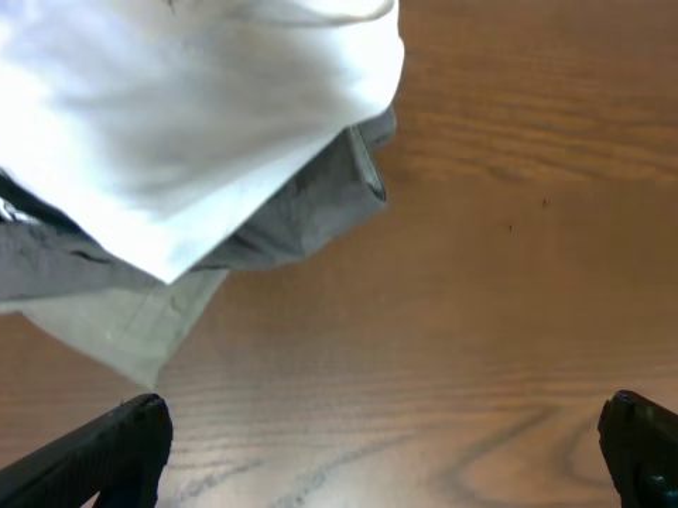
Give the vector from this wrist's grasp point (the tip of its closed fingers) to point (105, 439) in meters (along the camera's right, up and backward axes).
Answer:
(-0.047, 0.004, 0.016)

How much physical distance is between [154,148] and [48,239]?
0.07m

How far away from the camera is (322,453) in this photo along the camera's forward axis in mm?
310

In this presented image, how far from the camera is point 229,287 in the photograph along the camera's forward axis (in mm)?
308

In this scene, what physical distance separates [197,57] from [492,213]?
238mm

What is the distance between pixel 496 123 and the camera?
1.158 ft

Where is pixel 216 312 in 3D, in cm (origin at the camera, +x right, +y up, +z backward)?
(-7.8, -3.8, -30.6)

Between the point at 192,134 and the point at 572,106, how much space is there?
1.032ft

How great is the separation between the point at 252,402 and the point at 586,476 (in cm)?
26.8

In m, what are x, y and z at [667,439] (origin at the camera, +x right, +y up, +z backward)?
(0.054, -0.030, -0.069)

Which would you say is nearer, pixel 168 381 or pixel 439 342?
pixel 168 381

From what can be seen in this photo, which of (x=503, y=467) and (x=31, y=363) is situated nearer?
(x=31, y=363)

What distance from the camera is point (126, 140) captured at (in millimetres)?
197

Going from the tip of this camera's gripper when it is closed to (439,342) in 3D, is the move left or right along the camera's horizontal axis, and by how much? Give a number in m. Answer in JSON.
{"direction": "right", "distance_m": 0.065}

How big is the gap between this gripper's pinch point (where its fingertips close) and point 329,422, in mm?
233

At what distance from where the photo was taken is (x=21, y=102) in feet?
0.60

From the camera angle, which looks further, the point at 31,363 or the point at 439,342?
the point at 439,342

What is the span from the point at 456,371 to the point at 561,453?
11.2 centimetres

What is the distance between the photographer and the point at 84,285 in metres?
0.24

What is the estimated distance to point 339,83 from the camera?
0.23 meters

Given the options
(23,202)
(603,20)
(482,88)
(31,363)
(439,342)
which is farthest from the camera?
(603,20)

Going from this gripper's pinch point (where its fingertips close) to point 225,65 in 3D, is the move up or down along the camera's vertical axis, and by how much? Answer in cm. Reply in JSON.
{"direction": "up", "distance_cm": 11.3}

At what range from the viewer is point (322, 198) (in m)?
0.25

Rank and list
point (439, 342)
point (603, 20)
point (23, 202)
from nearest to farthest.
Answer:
1. point (23, 202)
2. point (439, 342)
3. point (603, 20)

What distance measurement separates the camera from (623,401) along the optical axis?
0.273 feet

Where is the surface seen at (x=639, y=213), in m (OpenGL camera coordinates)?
(0.260, 0.035, -0.371)

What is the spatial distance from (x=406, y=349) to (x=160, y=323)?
161mm
